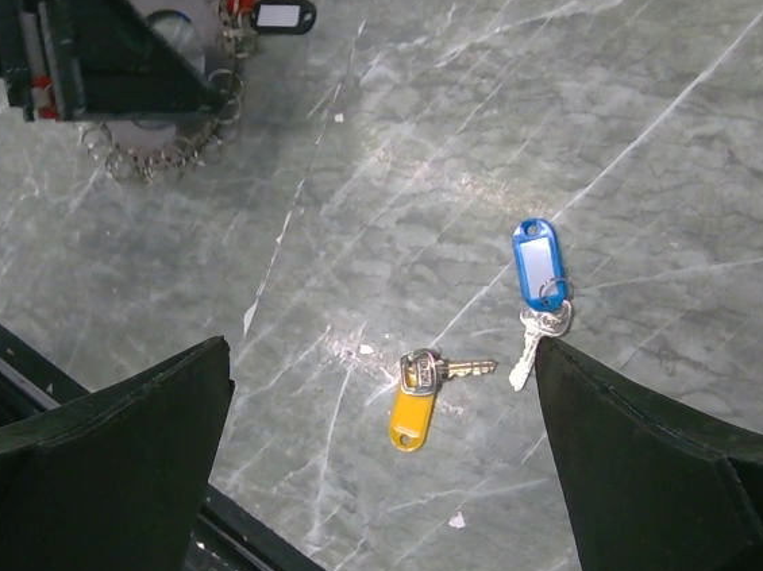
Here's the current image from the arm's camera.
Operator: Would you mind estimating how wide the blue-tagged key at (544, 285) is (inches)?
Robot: approximately 0.9 inches
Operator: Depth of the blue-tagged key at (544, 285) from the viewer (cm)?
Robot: approximately 26.9 centimetres
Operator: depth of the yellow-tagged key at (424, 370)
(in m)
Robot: approximately 0.293 metres
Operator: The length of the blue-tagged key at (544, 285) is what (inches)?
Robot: approximately 1.9 inches
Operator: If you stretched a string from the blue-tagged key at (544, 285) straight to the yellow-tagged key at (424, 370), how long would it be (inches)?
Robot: approximately 3.1 inches
